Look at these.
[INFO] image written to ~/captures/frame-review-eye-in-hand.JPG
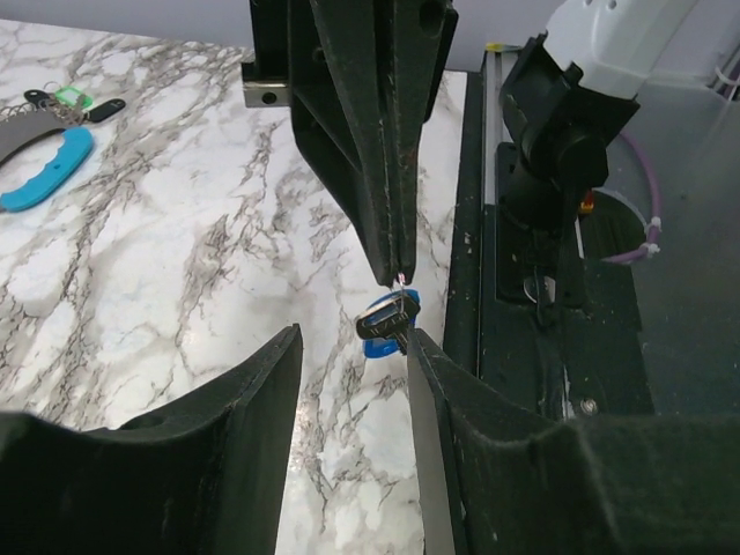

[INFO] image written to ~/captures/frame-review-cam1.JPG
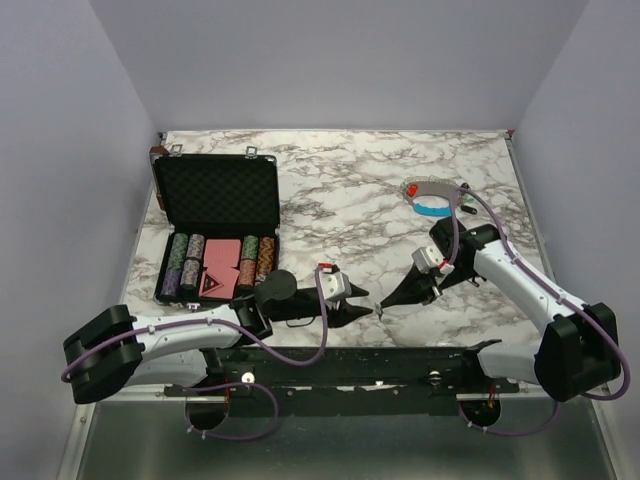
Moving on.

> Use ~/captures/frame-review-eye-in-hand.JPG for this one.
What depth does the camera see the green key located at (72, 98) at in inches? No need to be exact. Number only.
20
